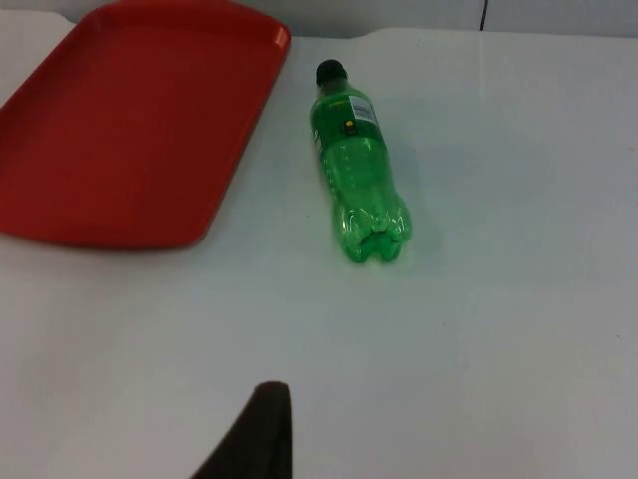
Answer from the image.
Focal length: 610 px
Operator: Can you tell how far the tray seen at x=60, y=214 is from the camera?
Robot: Around 536 mm.
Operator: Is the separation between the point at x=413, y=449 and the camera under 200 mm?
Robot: no
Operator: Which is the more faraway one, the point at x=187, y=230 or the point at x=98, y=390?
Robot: The point at x=187, y=230, it's more distant.
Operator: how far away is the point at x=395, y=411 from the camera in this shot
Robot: 412 mm or so.
